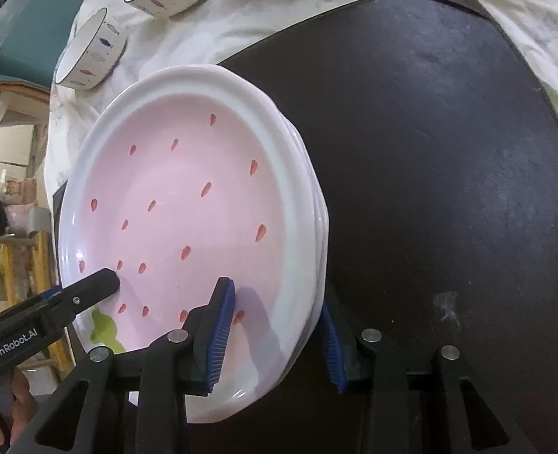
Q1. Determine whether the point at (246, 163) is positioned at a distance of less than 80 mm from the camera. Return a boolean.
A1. False

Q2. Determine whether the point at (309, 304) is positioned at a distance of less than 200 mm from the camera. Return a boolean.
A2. True

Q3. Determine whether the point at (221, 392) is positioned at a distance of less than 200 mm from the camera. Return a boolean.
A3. True

